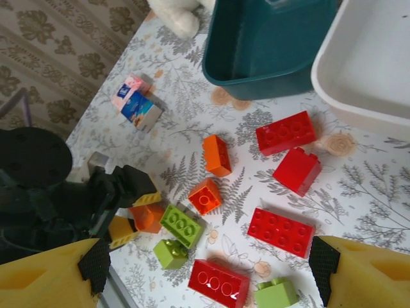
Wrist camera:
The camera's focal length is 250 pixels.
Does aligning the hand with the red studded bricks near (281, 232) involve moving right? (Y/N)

Y

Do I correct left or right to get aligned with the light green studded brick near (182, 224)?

left

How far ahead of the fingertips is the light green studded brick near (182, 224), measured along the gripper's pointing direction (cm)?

19.6 centimetres

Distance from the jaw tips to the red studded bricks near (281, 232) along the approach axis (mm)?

129 millimetres

